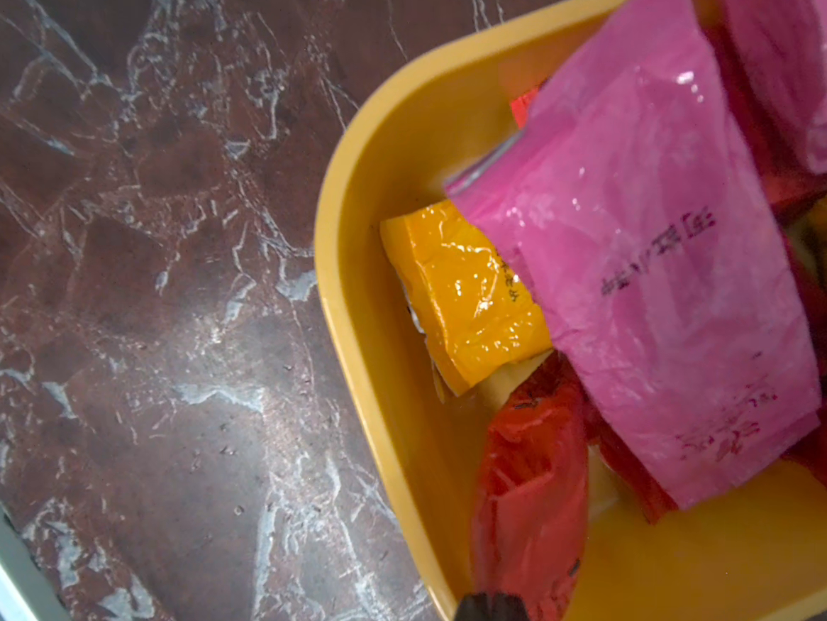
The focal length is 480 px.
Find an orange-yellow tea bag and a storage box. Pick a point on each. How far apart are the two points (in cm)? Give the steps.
Orange-yellow tea bag: pixel (481, 321), depth ≈ 14.3 cm
Storage box: pixel (689, 587), depth ≈ 14.8 cm
Gap in the image plane ≈ 10.0 cm
Depth gap = 14.8 - 14.3 = 0.5 cm
Straight-line distance = sqrt(gap in the image plane^2 + depth gap^2) = sqrt(10.0^2 + 0.5^2) = 10.0 cm
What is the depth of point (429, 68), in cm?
11.6
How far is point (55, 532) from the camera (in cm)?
17.4
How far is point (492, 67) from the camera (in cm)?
12.2
